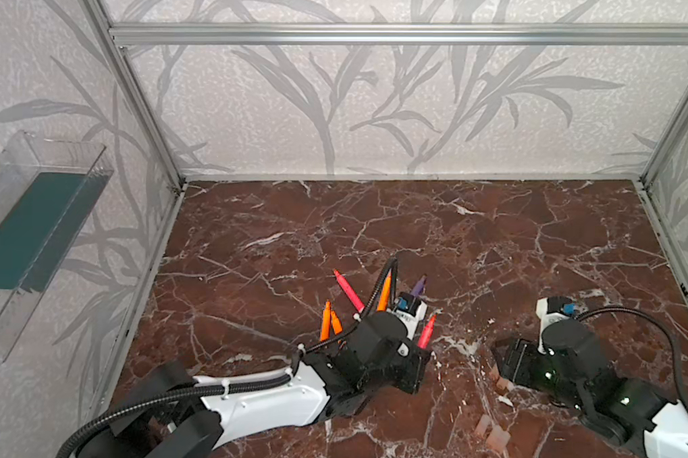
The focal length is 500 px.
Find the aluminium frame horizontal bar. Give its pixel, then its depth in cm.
(120, 34), 95.4 cm
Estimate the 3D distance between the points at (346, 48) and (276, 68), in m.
0.155
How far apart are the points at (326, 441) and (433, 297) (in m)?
0.341
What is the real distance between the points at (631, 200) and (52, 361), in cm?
125.0
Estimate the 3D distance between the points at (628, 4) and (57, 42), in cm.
103.5
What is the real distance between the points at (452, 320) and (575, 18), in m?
0.641
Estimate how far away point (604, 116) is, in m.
1.153
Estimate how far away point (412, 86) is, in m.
1.089
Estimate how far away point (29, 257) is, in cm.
62.2
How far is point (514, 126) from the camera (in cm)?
117.5
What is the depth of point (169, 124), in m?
1.144
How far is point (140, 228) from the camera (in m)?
1.126
